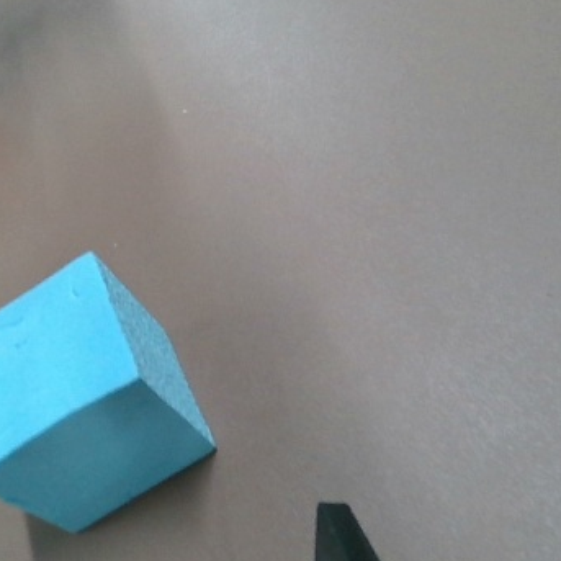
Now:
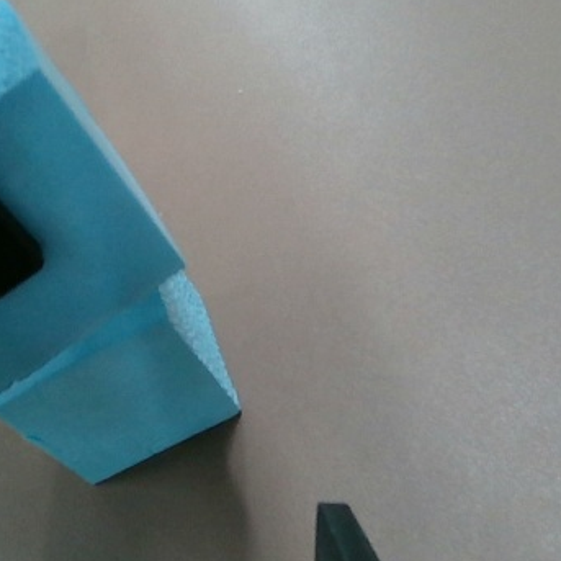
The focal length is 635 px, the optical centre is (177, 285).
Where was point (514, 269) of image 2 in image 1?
[467, 288]
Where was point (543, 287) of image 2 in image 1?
[496, 305]
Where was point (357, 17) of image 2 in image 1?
[294, 30]
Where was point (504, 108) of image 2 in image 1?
[444, 124]
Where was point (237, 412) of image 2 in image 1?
[213, 450]
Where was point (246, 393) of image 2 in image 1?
[219, 429]
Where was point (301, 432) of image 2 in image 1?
[278, 466]
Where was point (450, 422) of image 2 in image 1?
[420, 447]
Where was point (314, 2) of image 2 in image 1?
[250, 15]
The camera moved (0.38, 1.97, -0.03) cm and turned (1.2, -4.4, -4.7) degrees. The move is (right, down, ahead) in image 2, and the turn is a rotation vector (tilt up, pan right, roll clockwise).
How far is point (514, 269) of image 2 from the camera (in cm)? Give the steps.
Match in image 1: (467, 288)
Lens distortion: small
Corrected for the turn = (467, 288) rotated by (-1.2, 4.4, 4.7) degrees = (527, 328)
Shift in y = 328 - 269 = 59 px
Pixels from centre = 328 - 285 = 43 px
Depth = (focal length * move down - pixels from centre * move ahead) / shift = (635 * 1.97 - 43 * (-0.03)) / 59 = (1250.95 - (-1.29)) / 59 = 1252.24 / 59 = 21.2 cm
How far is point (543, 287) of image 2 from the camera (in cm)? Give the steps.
Match in image 1: (496, 305)
Lens distortion: small
Corrected for the turn = (496, 305) rotated by (-1.2, 4.4, 4.7) degrees = (557, 349)
Shift in y = 349 - 287 = 62 px
Pixels from centre = 349 - 285 = 64 px
Depth = (focal length * move down - pixels from centre * move ahead) / shift = (635 * 1.97 - 64 * (-0.03)) / 62 = (1250.95 - (-1.92)) / 62 = 1252.87 / 62 = 20.2 cm
